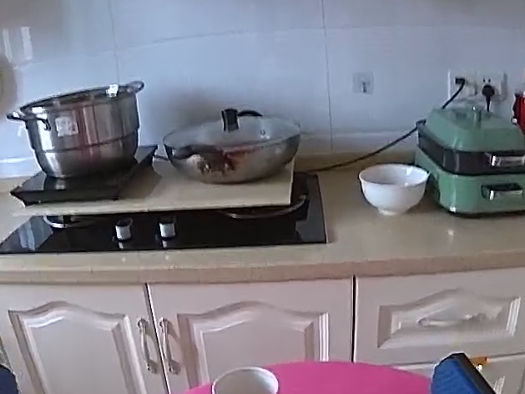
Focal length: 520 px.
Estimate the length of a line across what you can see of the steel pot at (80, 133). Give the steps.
Physical size ≈ 26.7 cm
Edges: (29, 142), (139, 123)
Size in pixels = √((139 - 29)² + (142 - 123)²) = 112 px
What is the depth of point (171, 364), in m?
1.074
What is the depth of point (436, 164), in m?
1.073
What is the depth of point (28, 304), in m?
1.073
